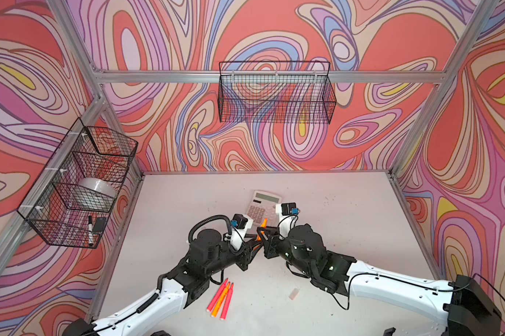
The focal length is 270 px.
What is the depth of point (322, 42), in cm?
88.0
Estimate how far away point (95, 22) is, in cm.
81.0
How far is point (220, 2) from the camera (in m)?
0.793
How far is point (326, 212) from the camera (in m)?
1.115
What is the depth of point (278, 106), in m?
1.051
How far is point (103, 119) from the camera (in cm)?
100.1
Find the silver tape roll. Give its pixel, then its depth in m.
(92, 194), 0.710 m
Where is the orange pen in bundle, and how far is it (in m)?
(224, 291), 0.869 m
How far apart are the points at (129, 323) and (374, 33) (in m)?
1.034
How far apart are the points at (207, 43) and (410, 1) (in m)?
0.627
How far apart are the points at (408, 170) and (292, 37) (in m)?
0.759
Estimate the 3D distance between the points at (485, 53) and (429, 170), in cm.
40.3
